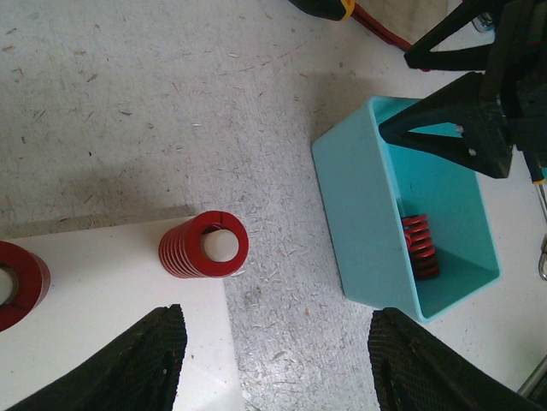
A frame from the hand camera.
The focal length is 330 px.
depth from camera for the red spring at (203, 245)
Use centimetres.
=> about 14.1 cm
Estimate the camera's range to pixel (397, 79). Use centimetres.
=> about 34.6 cm
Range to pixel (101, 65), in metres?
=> about 0.195 m
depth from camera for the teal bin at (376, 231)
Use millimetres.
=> about 219 mm
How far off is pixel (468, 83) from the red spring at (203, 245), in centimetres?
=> about 16.3 cm
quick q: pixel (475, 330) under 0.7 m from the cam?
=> yes
